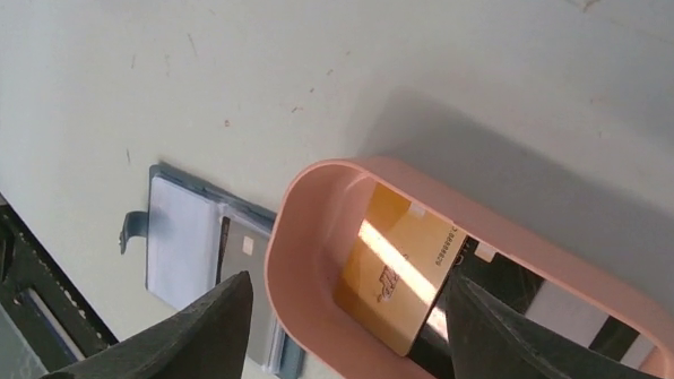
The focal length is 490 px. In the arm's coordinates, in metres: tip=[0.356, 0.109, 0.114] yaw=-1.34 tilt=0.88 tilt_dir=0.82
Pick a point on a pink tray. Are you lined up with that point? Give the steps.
Pink tray: at (329, 191)
Spot straight below the gripper: (460, 232)
Gap right in the picture ~ -0.070 m
Gap up in the picture ~ 0.014 m
Picture right, in the arm's axes = (cos(yaw), sin(yaw)) = (cos(-1.34), sin(-1.34)) = (0.229, -0.973)
Picture up, in the arm's axes = (-sin(yaw), cos(yaw)) = (0.973, 0.229)
Move = gap right * picture right + gap up * picture up = -0.070 * (0.229, -0.973) + 0.014 * (0.973, 0.229) = (-0.002, 0.071) m
Target = tip + move = (0.356, 0.109) + (-0.002, 0.071) = (0.354, 0.180) m
Distance to move = sqrt((-0.002)**2 + 0.071**2) = 0.071 m
Lined up (within 0.02 m)? 0.071 >= 0.02, so no
